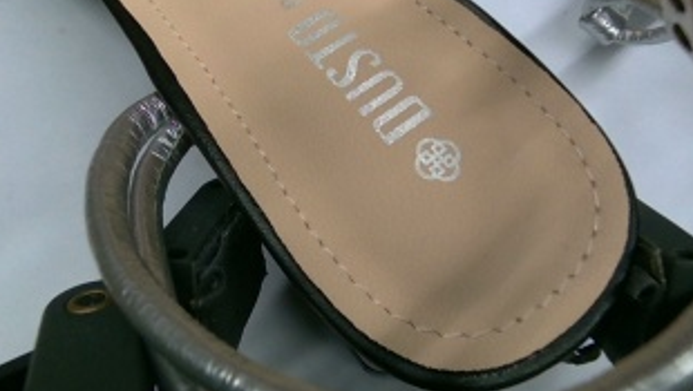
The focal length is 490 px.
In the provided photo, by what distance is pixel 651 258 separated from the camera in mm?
72

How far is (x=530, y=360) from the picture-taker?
0.219 ft

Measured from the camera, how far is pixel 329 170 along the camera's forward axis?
3.14 inches

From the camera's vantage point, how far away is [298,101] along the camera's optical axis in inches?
3.33

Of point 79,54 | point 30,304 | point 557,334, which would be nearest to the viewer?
point 557,334

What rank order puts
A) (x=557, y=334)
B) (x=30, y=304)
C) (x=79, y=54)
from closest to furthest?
(x=557, y=334) < (x=30, y=304) < (x=79, y=54)

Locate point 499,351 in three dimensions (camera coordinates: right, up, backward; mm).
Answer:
(21, -22, -67)

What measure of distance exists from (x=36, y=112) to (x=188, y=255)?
8.6cm

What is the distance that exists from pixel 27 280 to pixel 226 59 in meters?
0.076

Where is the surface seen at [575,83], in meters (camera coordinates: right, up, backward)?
(0.068, 0.033, -0.141)

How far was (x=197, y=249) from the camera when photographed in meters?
0.077

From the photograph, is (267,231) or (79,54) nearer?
(267,231)

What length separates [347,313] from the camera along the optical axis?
0.235 ft

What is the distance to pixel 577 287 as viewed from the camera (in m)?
0.069

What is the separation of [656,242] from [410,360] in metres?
0.042

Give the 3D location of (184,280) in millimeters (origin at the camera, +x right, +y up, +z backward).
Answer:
(-24, -13, -74)

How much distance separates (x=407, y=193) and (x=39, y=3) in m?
0.130

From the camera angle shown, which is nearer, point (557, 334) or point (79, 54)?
point (557, 334)

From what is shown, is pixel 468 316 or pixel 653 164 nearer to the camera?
pixel 468 316

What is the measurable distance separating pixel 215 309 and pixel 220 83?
39 millimetres

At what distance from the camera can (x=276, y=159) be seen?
81 mm

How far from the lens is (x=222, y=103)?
0.283ft

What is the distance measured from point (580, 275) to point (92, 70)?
13.2 centimetres
